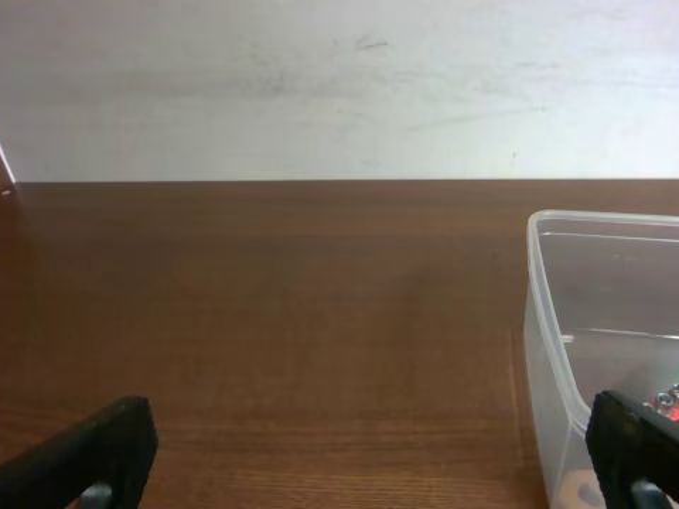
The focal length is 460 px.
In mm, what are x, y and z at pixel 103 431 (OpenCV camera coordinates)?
(-40, 30, 81)

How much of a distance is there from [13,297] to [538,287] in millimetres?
454

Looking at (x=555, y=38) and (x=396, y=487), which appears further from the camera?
(x=555, y=38)

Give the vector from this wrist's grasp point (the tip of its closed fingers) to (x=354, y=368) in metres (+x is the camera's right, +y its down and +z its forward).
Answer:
(0.005, 0.050, 0.242)

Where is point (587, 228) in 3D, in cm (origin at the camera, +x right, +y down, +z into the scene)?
(17.3, -1.8, 30.6)

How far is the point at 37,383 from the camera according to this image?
0.34m

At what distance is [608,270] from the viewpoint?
320 millimetres

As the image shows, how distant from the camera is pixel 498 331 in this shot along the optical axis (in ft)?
1.17

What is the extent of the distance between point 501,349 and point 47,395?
0.33 meters

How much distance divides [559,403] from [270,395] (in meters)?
0.19

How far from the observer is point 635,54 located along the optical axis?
50.5cm

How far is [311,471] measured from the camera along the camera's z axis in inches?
10.58

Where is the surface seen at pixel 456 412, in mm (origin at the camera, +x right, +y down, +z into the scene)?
(77, 104, 297)

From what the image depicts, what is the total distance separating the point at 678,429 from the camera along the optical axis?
0.228 feet

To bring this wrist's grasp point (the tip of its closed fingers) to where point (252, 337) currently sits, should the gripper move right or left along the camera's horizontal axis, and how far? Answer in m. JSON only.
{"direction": "left", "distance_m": 0.075}

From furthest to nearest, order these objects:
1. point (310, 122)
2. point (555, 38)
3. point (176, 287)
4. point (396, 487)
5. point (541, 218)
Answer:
point (310, 122) → point (555, 38) → point (176, 287) → point (541, 218) → point (396, 487)

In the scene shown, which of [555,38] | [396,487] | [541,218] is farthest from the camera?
[555,38]

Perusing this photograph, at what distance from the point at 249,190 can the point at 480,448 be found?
0.45 meters

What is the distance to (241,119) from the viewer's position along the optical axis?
1.978ft

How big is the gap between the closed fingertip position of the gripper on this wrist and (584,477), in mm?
160

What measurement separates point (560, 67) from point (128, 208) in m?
0.55

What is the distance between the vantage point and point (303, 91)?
57.5 centimetres

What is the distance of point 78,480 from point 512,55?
0.58 m

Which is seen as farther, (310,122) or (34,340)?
(310,122)

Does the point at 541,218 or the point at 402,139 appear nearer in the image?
the point at 541,218

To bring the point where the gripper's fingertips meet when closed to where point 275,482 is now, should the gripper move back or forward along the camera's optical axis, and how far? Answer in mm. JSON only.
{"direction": "forward", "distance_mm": 170}

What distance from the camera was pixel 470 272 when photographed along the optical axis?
1.407ft
